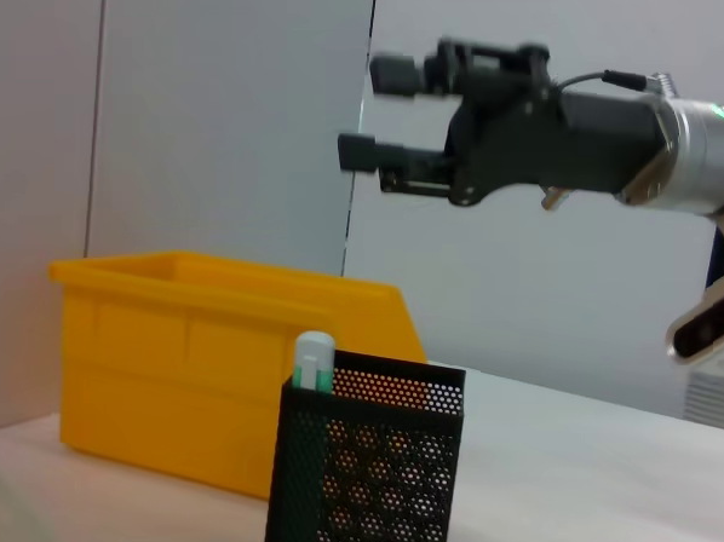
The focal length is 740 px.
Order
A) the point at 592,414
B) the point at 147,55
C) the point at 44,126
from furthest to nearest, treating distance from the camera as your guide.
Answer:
the point at 592,414
the point at 147,55
the point at 44,126

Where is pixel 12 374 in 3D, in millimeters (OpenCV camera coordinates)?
(-235, 70, 499)

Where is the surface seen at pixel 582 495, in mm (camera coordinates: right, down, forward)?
(148, 151, 500)

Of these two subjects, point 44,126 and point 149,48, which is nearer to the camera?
point 44,126

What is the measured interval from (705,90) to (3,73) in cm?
65.8

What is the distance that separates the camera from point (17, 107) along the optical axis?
1.539ft

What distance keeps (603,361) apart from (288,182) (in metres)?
0.40

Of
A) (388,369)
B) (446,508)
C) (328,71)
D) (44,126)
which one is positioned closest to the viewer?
(446,508)

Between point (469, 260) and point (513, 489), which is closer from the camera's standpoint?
point (513, 489)

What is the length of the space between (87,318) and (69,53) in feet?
0.61

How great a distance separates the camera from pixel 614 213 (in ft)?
2.65

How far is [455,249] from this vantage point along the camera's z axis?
0.86 meters

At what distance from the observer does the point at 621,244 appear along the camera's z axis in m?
0.81

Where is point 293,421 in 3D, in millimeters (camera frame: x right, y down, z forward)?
(-26, 57, 277)

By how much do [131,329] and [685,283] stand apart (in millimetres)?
597

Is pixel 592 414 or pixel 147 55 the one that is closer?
pixel 147 55

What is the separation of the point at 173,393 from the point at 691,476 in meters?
0.39

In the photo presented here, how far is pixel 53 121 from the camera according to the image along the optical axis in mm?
495

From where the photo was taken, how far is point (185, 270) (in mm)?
567

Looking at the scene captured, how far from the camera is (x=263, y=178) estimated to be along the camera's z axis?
28.55 inches

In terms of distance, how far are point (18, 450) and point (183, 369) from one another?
12.7 cm

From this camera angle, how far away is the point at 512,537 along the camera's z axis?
0.43 metres

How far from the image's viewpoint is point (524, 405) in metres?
0.69
